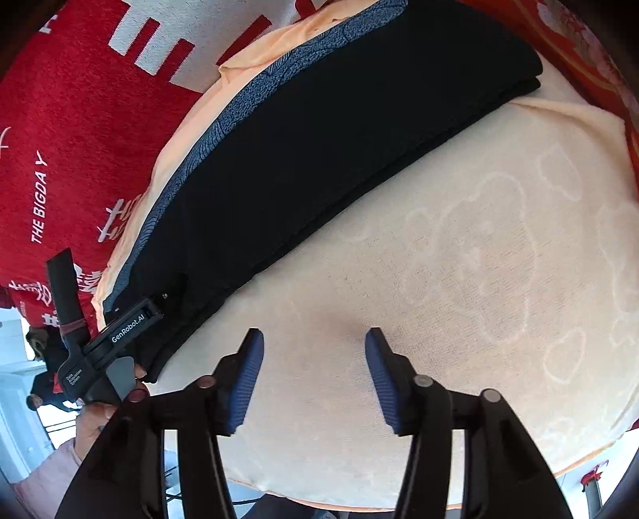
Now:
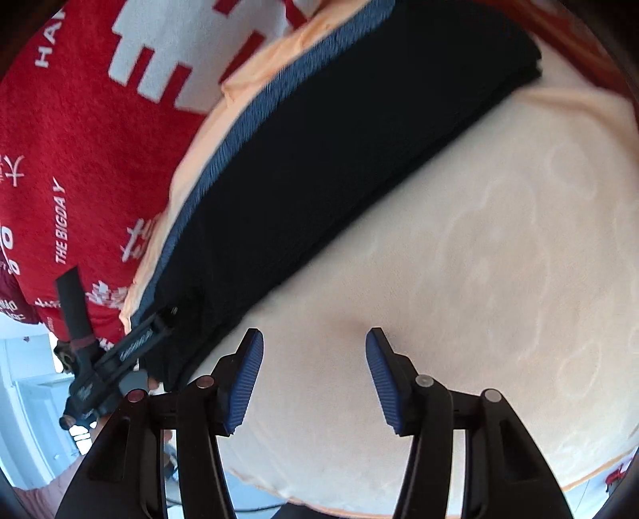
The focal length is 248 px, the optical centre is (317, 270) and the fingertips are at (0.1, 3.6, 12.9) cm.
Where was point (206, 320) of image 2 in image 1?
[187, 303]
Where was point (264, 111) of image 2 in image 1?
[262, 92]
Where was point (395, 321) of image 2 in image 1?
[386, 304]
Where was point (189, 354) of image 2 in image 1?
[166, 339]
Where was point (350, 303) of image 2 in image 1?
[340, 286]
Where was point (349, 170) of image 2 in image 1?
[345, 156]
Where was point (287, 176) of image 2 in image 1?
[282, 157]
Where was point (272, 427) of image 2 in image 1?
[253, 419]
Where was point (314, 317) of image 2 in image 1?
[300, 301]
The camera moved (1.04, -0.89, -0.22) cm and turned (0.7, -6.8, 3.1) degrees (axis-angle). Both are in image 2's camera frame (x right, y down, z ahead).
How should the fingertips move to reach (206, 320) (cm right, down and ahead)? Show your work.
Same point in image 1: (187, 303)
Lens distortion: too large to triangulate
Estimated depth ≈ 21.9 cm
Right of the camera ≈ -10.7 cm
Down from the camera ≈ 4.8 cm
From the fingertips = (right, down, depth) − fingertips = (-10.7, 4.8, 21.9) − (0.1, 3.6, 12.9) = (-10.8, 1.2, 9.0) cm
Between the fingers? no
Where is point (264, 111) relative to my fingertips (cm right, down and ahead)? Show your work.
Same point in image 1: (262, 92)
Lens distortion: too large to triangulate
Estimated depth ≈ 17.0 cm
Right of the camera ≈ -4.4 cm
Down from the camera ≈ -13.0 cm
From the fingertips = (right, down, depth) − fingertips = (-4.4, -13.0, 17.0) − (0.1, 3.6, 12.9) = (-4.5, -16.6, 4.1) cm
Between the fingers? no
